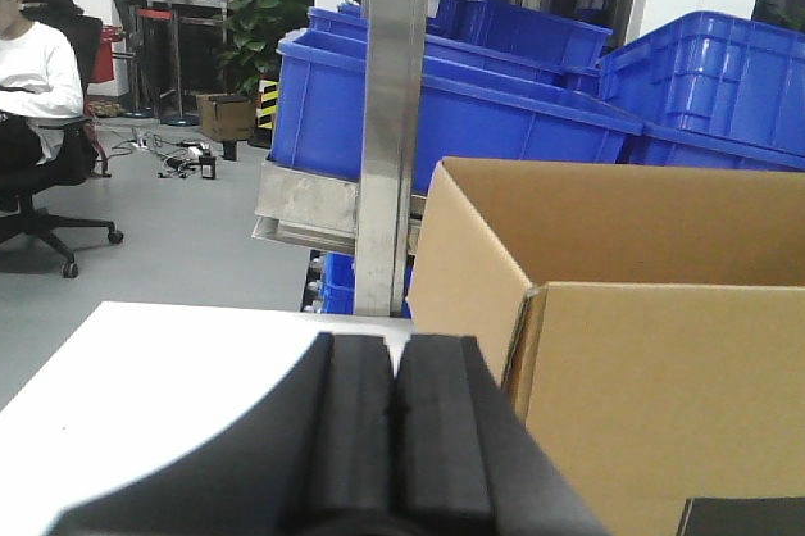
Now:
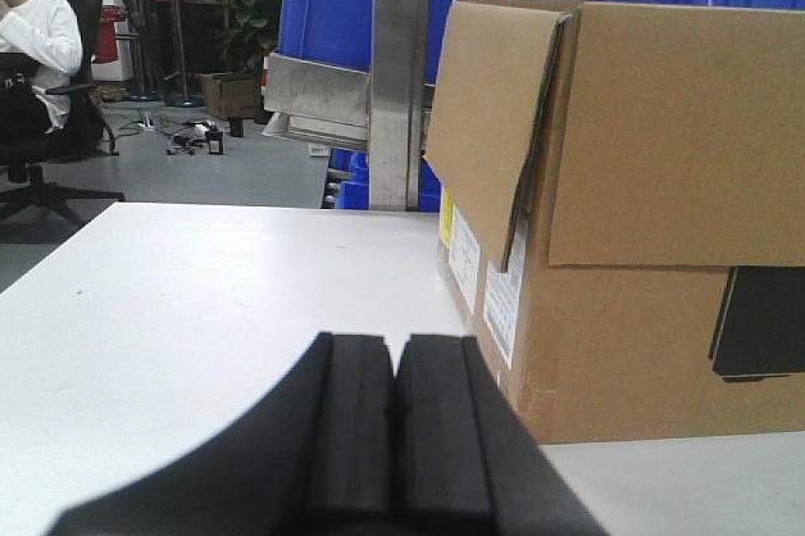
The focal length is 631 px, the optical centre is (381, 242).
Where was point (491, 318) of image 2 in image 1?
hidden
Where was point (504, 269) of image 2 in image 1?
hidden
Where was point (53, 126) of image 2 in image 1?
[45, 157]
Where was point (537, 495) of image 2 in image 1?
on the gripper
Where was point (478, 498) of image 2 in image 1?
on the gripper
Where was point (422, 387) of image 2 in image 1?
on the gripper
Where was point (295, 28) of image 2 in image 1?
[288, 138]
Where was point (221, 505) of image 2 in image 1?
on the gripper
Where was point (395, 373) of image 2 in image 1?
on the gripper
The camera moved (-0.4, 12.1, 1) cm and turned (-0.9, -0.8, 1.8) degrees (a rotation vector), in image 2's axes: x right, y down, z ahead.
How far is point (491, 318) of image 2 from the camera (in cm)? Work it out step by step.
Match in image 1: hidden, so can't triangulate
Depth ~ 39.3 cm
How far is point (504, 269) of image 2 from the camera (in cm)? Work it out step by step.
Match in image 1: hidden, so can't triangulate
Depth ~ 35.0 cm
